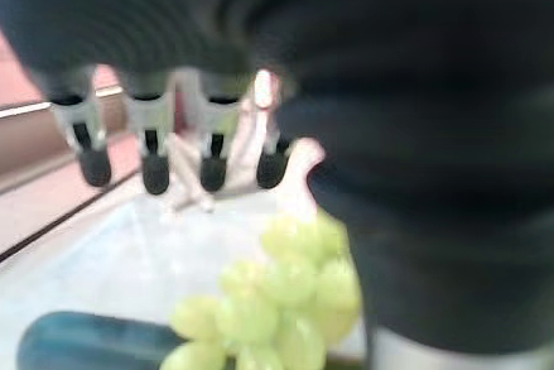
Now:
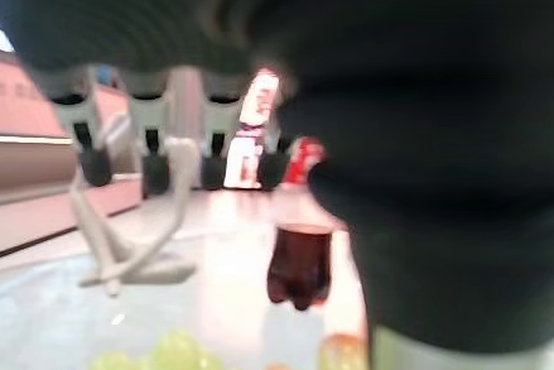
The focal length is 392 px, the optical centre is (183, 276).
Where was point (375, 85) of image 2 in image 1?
on the gripper
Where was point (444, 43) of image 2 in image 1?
on the gripper
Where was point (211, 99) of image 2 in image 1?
on the gripper
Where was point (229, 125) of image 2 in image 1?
on the gripper
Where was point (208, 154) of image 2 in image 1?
on the gripper
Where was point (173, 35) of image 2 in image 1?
on the gripper
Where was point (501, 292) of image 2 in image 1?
on the gripper
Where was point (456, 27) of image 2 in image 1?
on the gripper
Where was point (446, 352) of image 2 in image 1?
on the gripper
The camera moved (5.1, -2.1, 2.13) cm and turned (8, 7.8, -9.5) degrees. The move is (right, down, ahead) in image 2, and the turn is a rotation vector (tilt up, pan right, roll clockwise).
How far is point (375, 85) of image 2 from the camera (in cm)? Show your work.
In image 1: it moves with the camera, so can't triangulate
Estimated depth ≈ 4.7 cm
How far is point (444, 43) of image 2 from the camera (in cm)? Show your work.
In image 1: it moves with the camera, so can't triangulate
Estimated depth ≈ 3.9 cm
